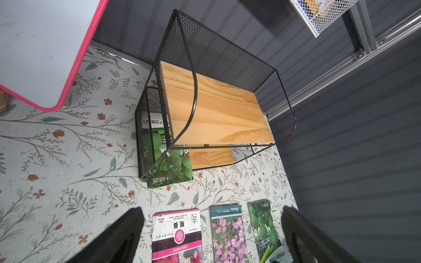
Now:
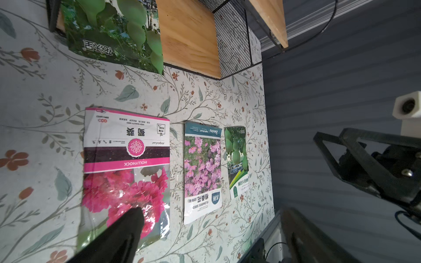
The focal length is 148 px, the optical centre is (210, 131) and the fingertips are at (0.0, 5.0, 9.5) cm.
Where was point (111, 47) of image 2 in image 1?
[164, 176]
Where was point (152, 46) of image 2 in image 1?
[185, 164]
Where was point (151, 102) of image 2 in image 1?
[186, 199]
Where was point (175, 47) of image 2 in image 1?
[199, 157]
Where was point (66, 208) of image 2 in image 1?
out of view
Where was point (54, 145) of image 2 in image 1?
[138, 243]
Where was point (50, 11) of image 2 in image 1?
[140, 168]
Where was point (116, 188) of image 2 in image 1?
out of view
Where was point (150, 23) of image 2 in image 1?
[183, 151]
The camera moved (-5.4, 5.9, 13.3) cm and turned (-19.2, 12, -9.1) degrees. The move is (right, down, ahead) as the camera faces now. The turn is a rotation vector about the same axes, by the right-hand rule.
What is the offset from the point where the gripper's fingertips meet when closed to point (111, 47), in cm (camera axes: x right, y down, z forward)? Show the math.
In image 1: (164, 176)
Lens distortion: small, but non-square pixels can throw off triangulation
Depth by eye ≈ 17.9 cm
Right of the camera ≈ -12.0 cm
Down from the camera ≈ -9.5 cm
From the fingertips = (right, down, depth) − fingertips = (-12.0, -9.5, 17.9) − (0.0, 5.0, 9.5) = (-12.0, -14.5, 8.4) cm
Would closing now pinch that exact spot? no
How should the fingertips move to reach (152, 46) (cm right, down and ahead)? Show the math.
In image 1: (185, 164)
Lens distortion: small, but non-square pixels can throw off triangulation
Depth by eye ≈ 22.3 cm
Right of the camera ≈ -8.7 cm
Down from the camera ≈ -12.0 cm
From the fingertips = (right, down, depth) − fingertips = (-8.7, -12.0, 22.3) − (0.0, 5.0, 9.5) = (-8.7, -17.0, 12.8) cm
Would closing now pinch that exact spot? no
